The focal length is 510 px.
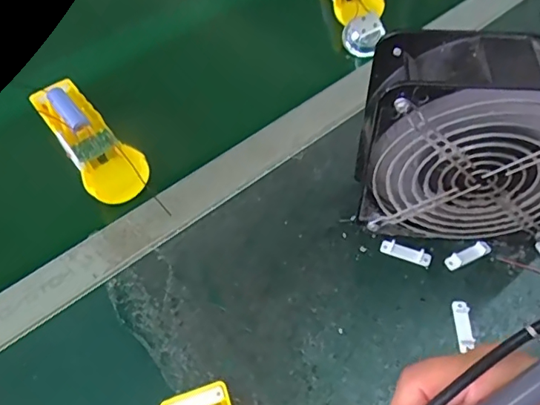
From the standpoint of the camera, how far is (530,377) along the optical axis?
20.5 centimetres

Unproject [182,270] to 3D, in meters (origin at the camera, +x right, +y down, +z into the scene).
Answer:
(-0.065, 0.051, 0.384)

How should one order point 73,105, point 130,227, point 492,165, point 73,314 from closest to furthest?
1. point 492,165
2. point 73,314
3. point 130,227
4. point 73,105

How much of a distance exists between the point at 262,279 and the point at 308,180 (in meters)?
0.10

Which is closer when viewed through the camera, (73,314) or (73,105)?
(73,314)

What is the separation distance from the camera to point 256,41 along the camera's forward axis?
1.69m

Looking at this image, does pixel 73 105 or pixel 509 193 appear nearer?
pixel 509 193

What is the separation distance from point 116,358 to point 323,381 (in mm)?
141

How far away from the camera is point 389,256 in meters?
0.39

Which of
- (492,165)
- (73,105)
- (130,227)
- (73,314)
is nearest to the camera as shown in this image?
(492,165)

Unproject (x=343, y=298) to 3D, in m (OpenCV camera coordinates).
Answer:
(0.052, 0.069, 0.367)

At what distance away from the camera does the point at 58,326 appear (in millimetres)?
364

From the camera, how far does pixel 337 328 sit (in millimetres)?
356

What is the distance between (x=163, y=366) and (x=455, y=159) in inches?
9.16

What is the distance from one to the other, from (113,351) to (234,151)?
0.19 metres

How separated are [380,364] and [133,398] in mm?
164

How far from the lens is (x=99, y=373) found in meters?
0.34

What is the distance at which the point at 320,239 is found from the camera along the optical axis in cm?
39.8

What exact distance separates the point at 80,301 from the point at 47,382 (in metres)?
0.06

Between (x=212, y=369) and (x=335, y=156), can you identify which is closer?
(x=212, y=369)

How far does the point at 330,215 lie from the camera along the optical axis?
40.9cm

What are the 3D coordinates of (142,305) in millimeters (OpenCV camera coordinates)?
(-92, 75, 369)

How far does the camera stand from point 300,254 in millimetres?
391
